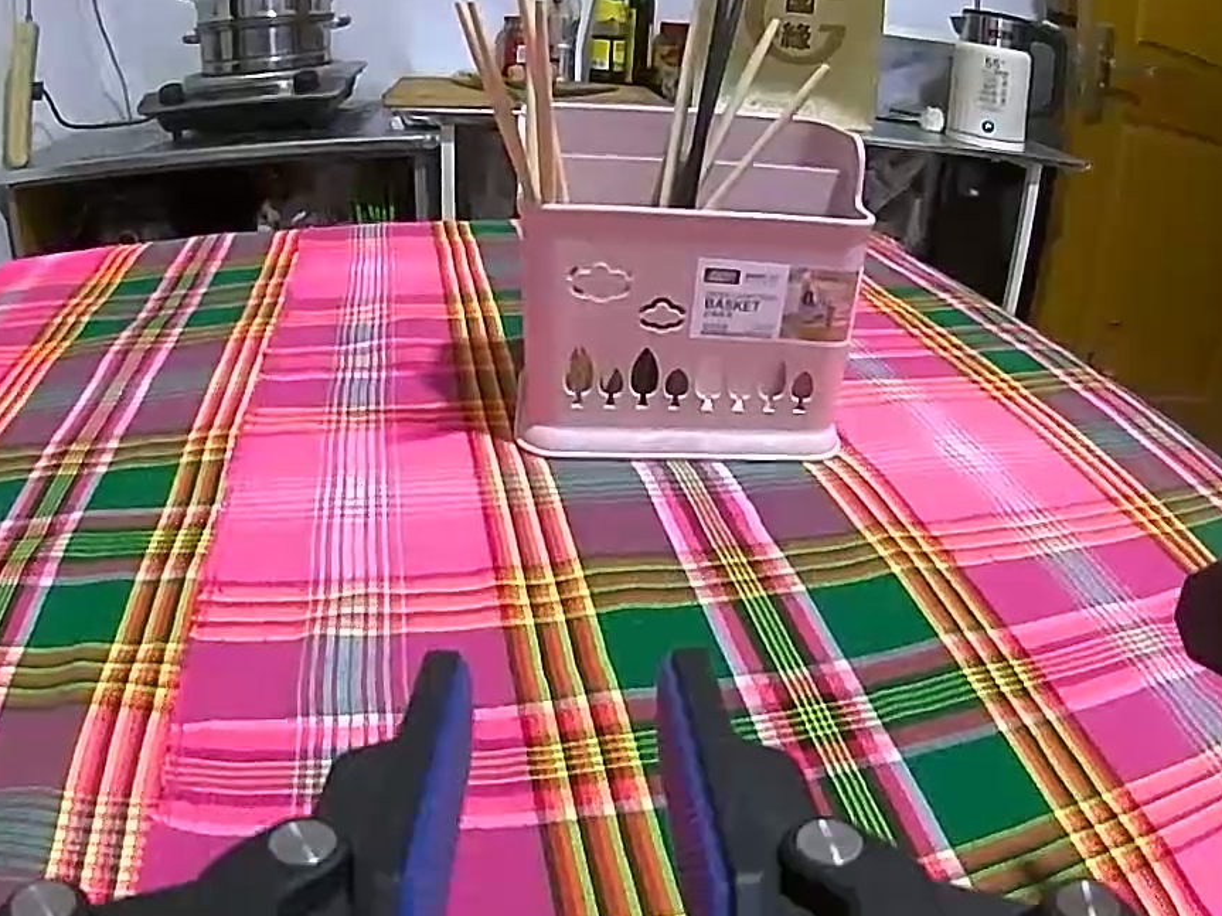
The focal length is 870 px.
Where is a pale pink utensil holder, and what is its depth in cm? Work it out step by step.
Location: (630, 363)
Edge pixels: (523, 279), (860, 286)
Size in the image = √((860 − 523)² + (286 − 279)²) = 337 px
True size ≈ 13.8 cm
Distance = focal length × true size ÷ size in the image = 870 × 13.8 ÷ 337 = 35.6 cm
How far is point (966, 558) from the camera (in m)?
0.310
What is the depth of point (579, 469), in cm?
35.8
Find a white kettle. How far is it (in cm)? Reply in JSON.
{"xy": [993, 55], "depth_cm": 118.2}
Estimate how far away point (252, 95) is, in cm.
116.9
